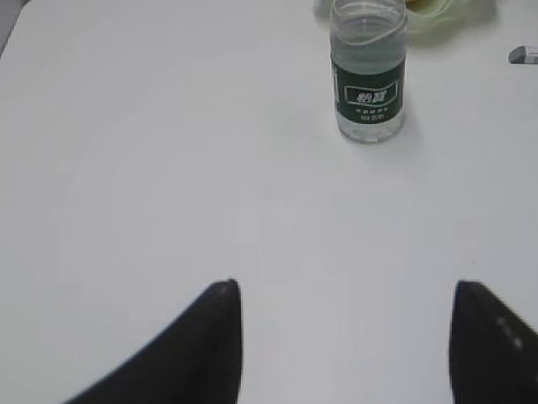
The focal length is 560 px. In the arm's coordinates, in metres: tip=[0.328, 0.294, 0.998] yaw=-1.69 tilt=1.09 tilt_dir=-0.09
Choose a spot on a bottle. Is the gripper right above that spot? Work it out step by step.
Bottle: at (368, 9)
Going straight down, the gripper lands: below the picture
Gap right in the picture ~ 0.015 m
Gap up in the picture ~ 0.298 m
Picture right, in the arm's axes = (cos(yaw), sin(yaw)) = (cos(-1.69), sin(-1.69)) = (-0.119, -0.993)
Picture up, in the arm's axes = (-sin(yaw), cos(yaw)) = (0.993, -0.119)
Move = gap right * picture right + gap up * picture up = 0.015 * (-0.119, -0.993) + 0.298 * (0.993, -0.119) = (0.294, -0.050) m
Target = tip + move = (0.328, 0.294) + (0.294, -0.050) = (0.622, 0.244) m
Distance to move = sqrt(0.294**2 + (-0.050)**2) = 0.298 m
Lined up (within 0.02 m)? 0.298 >= 0.02, so no
